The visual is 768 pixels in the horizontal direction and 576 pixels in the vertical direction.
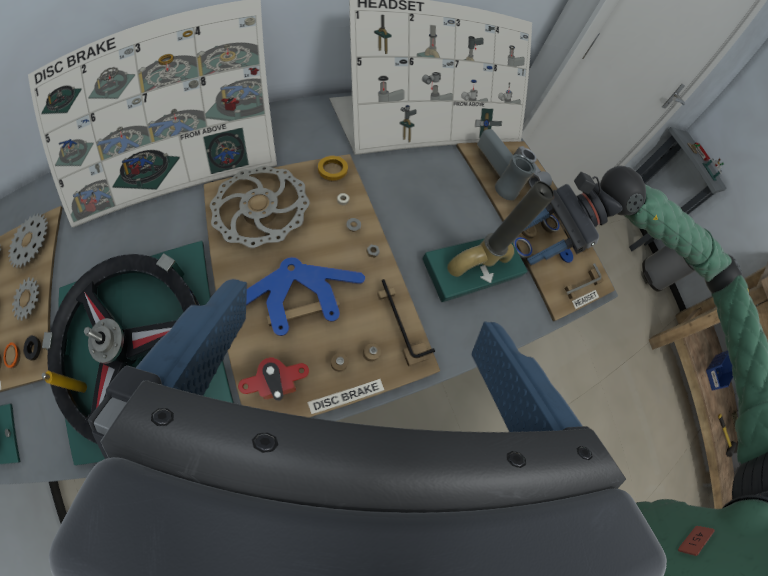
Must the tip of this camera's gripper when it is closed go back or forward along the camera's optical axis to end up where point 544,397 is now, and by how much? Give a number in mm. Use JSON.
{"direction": "back", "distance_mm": 48}

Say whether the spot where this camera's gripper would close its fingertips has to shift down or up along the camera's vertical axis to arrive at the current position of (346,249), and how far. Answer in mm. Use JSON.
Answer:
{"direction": "up", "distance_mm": 73}

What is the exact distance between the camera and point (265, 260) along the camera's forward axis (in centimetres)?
46.6

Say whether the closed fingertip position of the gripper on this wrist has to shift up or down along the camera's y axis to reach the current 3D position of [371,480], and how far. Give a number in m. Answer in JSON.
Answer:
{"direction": "down", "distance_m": 0.018}

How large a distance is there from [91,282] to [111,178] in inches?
7.54

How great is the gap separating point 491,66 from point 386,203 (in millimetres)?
389

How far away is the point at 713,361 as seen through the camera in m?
1.282

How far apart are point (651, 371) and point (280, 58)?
221.7 cm

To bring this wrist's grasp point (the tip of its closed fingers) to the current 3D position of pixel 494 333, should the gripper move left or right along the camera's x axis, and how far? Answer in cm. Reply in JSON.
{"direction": "right", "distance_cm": 5.8}

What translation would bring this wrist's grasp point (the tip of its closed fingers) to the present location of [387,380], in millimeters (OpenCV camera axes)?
(13, 107, 280)

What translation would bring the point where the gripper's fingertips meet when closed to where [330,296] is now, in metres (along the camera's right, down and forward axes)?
(-0.064, -0.004, 0.295)

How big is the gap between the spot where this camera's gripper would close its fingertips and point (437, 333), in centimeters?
34.5

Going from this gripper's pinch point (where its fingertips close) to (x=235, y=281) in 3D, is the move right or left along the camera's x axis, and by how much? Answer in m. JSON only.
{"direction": "left", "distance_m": 0.056}

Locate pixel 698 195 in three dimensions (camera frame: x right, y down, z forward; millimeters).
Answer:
(1777, -523, 1240)

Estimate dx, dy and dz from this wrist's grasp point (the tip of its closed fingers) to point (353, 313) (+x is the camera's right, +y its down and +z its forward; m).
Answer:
(-0.034, 0.020, 0.309)

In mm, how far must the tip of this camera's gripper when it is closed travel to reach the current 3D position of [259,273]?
351

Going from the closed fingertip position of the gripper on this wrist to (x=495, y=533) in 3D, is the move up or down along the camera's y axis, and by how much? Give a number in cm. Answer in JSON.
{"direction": "down", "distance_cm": 2.5}

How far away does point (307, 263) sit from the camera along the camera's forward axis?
1.565 feet

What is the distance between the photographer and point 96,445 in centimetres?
30.6

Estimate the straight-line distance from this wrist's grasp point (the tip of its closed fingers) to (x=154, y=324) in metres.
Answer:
0.362
